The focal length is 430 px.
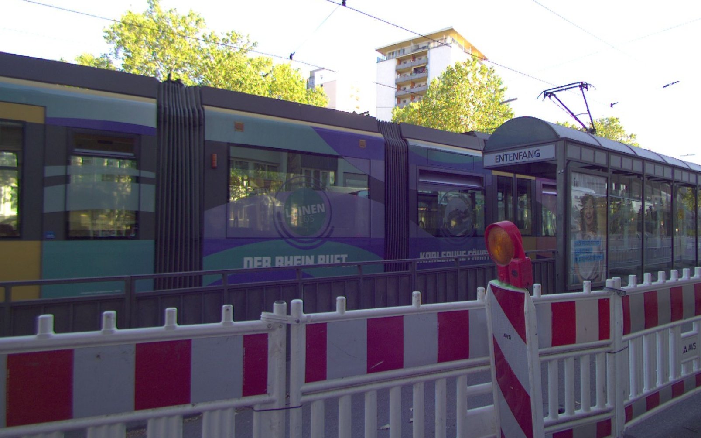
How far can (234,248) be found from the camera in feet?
19.8

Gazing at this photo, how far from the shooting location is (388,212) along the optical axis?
735cm

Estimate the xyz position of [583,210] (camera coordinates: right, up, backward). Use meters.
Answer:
(3.83, 0.13, -6.78)

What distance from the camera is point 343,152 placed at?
695cm

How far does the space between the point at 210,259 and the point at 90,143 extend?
1.91 metres

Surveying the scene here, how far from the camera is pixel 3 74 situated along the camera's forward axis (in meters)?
5.00

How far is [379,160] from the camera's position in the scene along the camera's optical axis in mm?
7380

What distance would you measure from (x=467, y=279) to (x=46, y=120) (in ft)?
17.2

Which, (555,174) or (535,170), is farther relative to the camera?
(535,170)

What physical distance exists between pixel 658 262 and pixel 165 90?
586 centimetres

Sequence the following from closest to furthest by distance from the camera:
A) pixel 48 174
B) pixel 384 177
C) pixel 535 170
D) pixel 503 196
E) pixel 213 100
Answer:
pixel 48 174, pixel 213 100, pixel 384 177, pixel 535 170, pixel 503 196

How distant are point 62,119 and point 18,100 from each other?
0.42 meters

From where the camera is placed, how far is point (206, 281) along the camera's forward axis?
5.81m

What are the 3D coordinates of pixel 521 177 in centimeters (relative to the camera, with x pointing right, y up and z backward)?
(385, 89, -936)

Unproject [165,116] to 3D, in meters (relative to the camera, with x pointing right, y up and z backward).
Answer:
(-2.31, 1.24, -5.59)

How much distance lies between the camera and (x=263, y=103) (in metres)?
6.51

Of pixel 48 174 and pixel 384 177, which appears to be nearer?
pixel 48 174

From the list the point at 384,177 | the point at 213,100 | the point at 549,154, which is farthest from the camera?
the point at 384,177

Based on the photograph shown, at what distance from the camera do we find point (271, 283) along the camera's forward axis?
20.5 feet

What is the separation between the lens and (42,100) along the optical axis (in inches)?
199

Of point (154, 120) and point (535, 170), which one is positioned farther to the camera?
point (535, 170)

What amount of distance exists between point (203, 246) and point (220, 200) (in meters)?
0.62

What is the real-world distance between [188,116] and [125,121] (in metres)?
0.72
